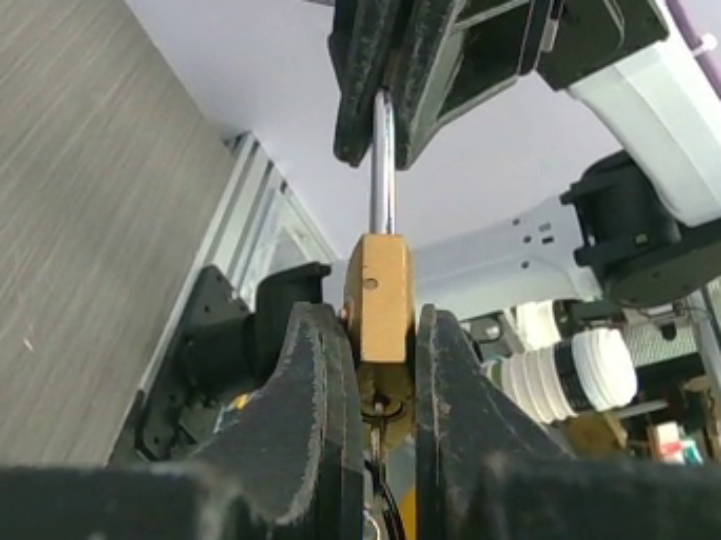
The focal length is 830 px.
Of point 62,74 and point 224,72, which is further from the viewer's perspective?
point 224,72

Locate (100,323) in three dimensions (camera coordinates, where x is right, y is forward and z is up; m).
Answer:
(-0.190, 0.621, -0.039)

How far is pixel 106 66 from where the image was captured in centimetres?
72.0

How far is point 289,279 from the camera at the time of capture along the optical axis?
63.7cm

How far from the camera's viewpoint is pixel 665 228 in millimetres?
503

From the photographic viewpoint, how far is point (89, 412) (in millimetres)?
588

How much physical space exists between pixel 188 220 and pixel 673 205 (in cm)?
44.6

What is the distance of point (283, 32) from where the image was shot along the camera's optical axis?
82.9cm

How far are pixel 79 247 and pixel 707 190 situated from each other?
17.32 inches

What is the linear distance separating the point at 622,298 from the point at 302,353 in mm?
479

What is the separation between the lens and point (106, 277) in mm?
643

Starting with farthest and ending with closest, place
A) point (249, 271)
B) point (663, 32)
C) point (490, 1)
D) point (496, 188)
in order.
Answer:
point (496, 188) → point (249, 271) → point (663, 32) → point (490, 1)

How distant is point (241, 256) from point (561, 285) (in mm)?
369

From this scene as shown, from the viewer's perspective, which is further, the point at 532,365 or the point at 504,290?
the point at 532,365

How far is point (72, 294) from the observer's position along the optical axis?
605mm

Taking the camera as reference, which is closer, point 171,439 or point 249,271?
point 171,439

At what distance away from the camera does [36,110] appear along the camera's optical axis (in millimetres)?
625

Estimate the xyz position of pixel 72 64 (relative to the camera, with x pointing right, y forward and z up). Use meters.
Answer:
(-0.235, 0.679, 0.169)

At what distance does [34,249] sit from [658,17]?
17.09 inches

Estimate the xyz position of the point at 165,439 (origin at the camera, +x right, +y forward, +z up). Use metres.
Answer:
(-0.145, 0.635, -0.126)

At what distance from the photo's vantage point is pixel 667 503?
0.110ft

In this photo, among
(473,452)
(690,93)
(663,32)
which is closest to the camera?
(473,452)

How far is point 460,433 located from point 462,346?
0.097 feet
